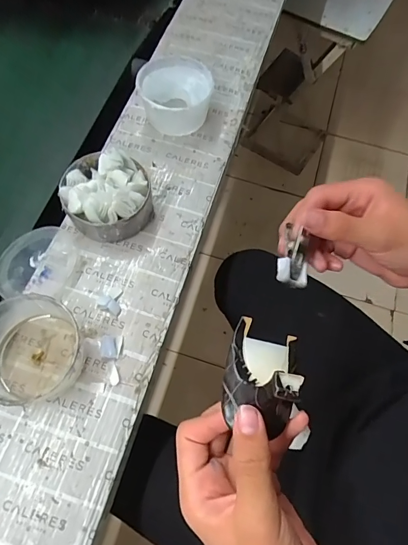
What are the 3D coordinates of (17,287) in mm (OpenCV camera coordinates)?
(-251, 20, 496)

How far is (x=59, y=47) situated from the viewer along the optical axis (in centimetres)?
70.5

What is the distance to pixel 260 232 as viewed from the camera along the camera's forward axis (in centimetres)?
156.2

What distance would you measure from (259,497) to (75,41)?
2.636 feet

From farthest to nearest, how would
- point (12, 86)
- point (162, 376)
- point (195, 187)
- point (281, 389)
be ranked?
1. point (162, 376)
2. point (12, 86)
3. point (195, 187)
4. point (281, 389)

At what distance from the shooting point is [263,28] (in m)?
0.742

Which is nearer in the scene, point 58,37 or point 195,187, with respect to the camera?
point 195,187

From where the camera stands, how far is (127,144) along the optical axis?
0.603 m

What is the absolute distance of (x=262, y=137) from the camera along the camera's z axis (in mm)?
1705

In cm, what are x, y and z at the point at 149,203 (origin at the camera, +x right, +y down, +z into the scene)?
(-7.9, -10.0, 53.3)

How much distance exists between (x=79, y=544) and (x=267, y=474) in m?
0.292

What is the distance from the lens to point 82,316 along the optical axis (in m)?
0.478

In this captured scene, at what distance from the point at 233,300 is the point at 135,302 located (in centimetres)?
26.2

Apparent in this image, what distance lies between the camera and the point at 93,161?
531mm

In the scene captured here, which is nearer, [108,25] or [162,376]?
[108,25]

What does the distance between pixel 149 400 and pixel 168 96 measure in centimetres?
95.5

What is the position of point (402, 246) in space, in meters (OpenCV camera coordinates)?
(0.149, -0.019, 0.278)

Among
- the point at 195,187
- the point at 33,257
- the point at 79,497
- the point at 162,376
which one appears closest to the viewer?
the point at 79,497

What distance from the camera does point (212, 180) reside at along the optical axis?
0.579 metres

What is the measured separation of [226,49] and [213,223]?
0.857m

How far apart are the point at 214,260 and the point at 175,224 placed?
0.941 meters

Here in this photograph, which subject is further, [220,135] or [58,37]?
[58,37]

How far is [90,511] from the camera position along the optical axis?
395mm
